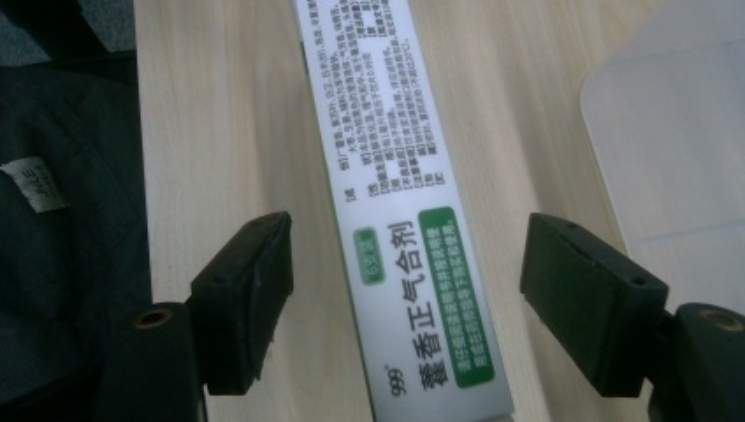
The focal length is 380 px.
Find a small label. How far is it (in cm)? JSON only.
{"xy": [28, 171], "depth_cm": 21.8}
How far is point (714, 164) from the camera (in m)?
0.187
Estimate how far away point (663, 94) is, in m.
0.194
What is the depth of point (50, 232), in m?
0.216
